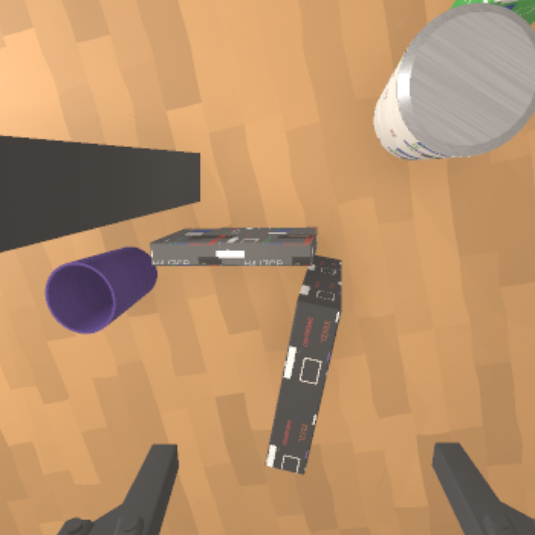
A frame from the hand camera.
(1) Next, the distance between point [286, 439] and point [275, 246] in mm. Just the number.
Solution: 105
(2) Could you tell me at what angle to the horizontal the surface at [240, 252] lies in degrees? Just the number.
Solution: 0
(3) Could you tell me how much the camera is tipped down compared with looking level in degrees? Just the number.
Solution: 75
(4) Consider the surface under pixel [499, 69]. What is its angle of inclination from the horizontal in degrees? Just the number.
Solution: 0
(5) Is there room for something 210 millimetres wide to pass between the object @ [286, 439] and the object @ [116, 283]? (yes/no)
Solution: No
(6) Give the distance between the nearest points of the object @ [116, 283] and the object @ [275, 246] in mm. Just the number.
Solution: 26
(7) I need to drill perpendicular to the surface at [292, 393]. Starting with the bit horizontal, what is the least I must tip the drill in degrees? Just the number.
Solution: 90
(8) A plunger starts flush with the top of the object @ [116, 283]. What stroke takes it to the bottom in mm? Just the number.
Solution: 67
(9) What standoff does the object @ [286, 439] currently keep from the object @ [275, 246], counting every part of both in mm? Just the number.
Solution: 5
